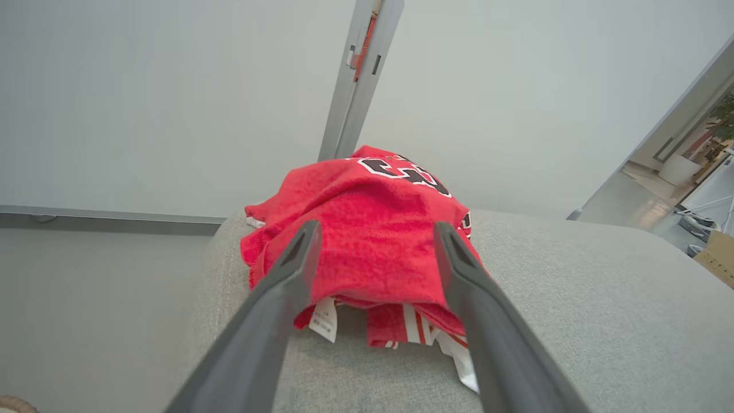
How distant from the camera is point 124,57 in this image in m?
0.421

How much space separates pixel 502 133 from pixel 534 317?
1.796ft

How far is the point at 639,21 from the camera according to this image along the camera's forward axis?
604mm

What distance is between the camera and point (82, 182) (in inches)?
20.41

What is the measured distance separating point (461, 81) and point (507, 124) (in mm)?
191

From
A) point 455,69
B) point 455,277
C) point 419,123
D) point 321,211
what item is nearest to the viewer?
point 455,277

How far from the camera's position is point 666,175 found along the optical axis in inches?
120.84

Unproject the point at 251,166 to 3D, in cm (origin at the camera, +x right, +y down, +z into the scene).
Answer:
(-24.2, -8.4, 59.7)

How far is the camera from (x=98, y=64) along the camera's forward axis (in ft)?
1.363

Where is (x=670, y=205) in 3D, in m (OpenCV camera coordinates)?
(3.157, -0.015, 2.764)

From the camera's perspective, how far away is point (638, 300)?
15.30 inches

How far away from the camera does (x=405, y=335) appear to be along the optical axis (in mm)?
188

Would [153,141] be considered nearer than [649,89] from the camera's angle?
Yes

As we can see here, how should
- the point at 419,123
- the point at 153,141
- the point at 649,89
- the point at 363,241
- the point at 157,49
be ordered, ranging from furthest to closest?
the point at 649,89 → the point at 419,123 → the point at 153,141 → the point at 157,49 → the point at 363,241

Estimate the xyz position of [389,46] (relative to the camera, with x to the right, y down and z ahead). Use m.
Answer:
(0.044, -0.297, 0.520)

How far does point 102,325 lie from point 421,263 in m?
0.608

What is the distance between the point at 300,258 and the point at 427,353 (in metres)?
0.186

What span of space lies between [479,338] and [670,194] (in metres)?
4.282

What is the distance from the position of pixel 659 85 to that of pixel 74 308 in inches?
58.05

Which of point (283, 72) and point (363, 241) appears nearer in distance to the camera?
point (363, 241)

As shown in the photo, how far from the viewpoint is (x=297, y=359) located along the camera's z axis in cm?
20.5

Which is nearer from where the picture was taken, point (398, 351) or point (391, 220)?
point (391, 220)

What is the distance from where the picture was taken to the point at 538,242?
17.10 inches
